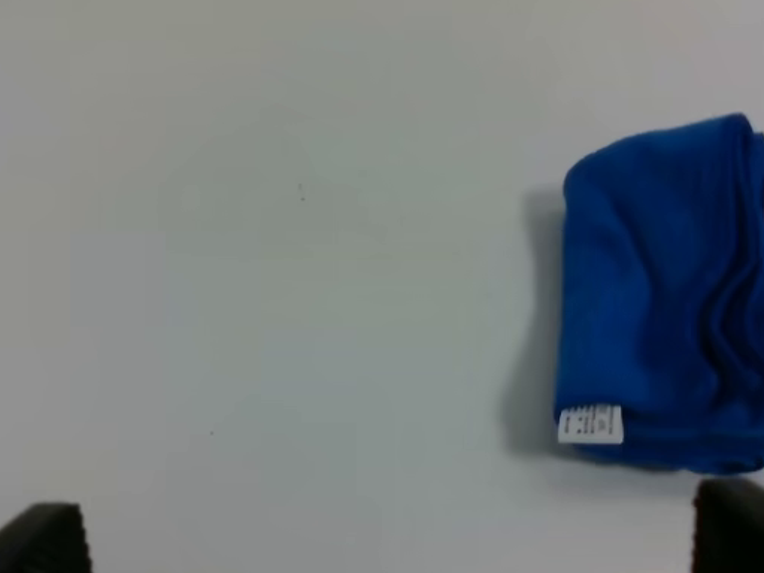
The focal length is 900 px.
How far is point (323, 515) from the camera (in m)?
0.369
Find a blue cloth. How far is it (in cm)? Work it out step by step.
Location: (679, 333)
Edges: (633, 136), (698, 470)
Apparent span = √((698 − 633)² + (470 − 136)²) = 340 px
Real span ≈ 14.1 cm
Depth = focal length × real span ÷ apparent span = 900 × 14.1 ÷ 340 = 37.3 cm
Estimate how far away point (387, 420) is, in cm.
38.9
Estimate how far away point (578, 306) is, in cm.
36.7
